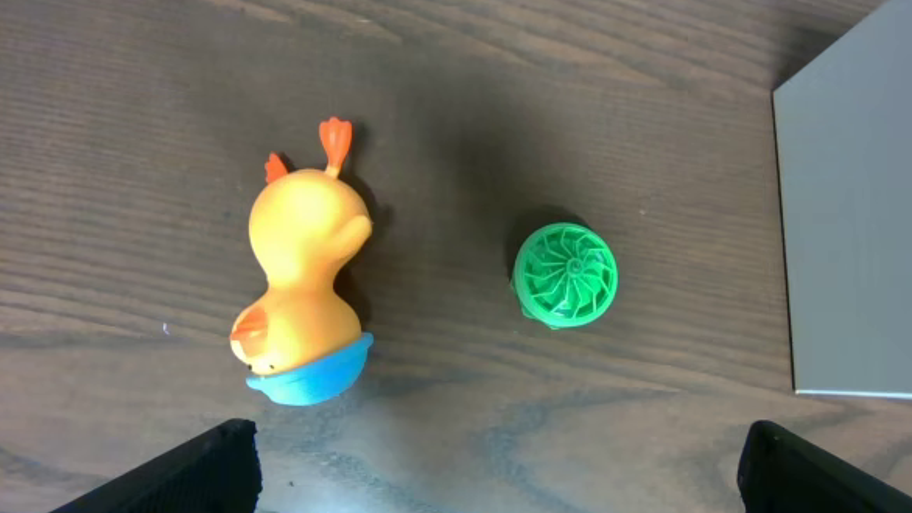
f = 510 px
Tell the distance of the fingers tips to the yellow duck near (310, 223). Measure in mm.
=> 153
